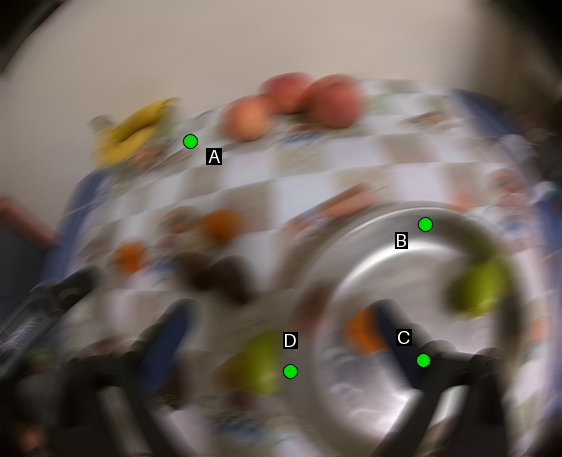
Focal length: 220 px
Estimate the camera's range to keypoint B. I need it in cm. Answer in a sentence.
It's 15.5 centimetres away.
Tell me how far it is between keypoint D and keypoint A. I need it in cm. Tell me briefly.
Looks like 38.2 centimetres.
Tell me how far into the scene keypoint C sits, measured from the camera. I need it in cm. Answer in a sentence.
It's about 5.7 centimetres away.
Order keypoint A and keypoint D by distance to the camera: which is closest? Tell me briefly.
keypoint D
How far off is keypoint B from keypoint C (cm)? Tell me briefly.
Roughly 13.6 centimetres.
